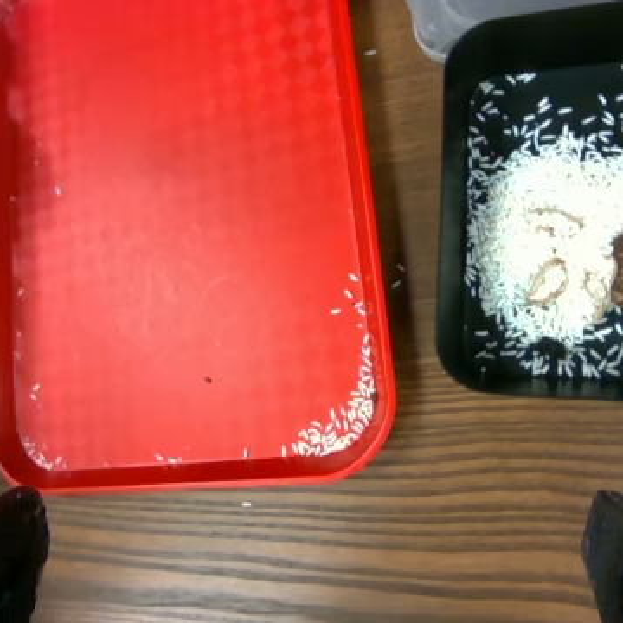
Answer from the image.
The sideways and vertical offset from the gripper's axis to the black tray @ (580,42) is 133 millimetres to the right and 77 millimetres up.
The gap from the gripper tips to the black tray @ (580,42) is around 286 millimetres.
